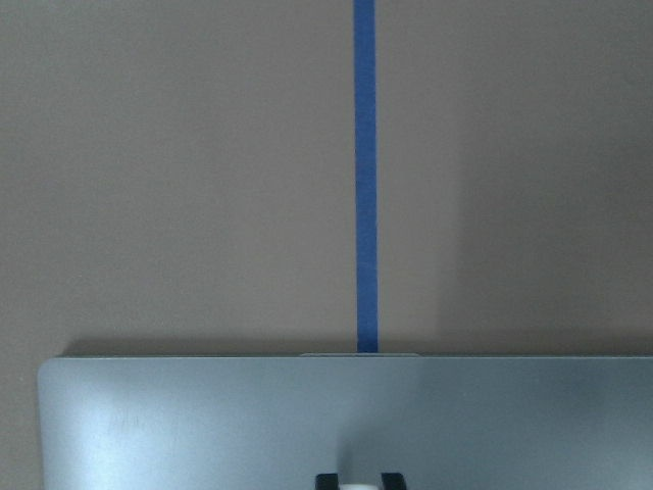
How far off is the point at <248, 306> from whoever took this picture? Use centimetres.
23.1 centimetres
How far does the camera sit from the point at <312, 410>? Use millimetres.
222 millimetres
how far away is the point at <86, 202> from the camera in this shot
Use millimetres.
232 millimetres
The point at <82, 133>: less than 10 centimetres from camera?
no
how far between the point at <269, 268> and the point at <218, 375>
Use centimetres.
5.5 centimetres
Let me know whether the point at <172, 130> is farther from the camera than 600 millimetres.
no
